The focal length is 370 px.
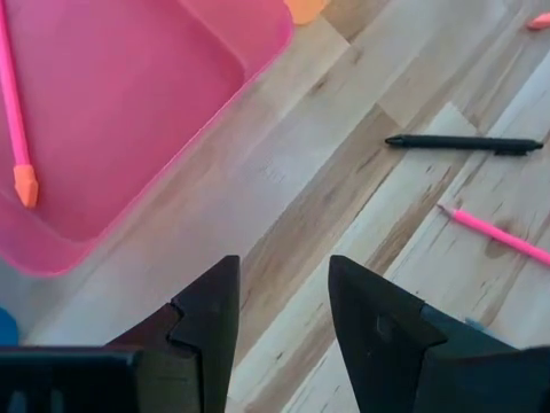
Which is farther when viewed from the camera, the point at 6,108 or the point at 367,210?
the point at 367,210

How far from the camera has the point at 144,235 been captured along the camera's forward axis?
0.23 metres

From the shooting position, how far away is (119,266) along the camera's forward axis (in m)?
0.23

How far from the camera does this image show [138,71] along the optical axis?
0.24m

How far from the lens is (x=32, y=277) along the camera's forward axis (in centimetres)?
21.6

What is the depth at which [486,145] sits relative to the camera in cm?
30.6

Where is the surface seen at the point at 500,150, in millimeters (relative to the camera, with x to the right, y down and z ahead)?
(185, -46, 313)

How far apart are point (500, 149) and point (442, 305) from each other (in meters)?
0.14

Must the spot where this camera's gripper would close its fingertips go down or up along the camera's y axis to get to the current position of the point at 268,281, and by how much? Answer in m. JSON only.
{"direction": "down", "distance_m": 0.031}

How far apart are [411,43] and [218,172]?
0.19 metres

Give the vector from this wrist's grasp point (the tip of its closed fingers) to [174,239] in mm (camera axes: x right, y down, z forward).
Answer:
(-70, 1, 130)

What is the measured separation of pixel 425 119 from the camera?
0.30 m

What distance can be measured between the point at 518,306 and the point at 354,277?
290 millimetres

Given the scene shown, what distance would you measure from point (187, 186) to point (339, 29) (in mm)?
166

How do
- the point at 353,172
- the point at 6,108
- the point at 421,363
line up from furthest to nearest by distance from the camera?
the point at 353,172 > the point at 6,108 > the point at 421,363

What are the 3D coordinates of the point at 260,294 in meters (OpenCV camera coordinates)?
(-0.010, 0.060, 0.252)

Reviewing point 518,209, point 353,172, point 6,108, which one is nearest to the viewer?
point 6,108

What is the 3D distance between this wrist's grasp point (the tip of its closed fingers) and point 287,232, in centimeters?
15.1

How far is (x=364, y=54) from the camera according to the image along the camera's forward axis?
0.944ft

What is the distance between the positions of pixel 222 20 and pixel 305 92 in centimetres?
7.6

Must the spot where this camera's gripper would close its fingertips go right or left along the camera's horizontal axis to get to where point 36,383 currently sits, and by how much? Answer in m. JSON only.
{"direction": "left", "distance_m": 0.028}

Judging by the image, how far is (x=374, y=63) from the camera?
11.39 inches

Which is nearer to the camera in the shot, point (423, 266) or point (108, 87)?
point (108, 87)

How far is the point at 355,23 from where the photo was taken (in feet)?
0.94

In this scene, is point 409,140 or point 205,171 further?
point 409,140

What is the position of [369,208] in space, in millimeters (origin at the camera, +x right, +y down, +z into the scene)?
(70, 1, 279)

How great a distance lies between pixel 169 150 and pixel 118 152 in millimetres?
32
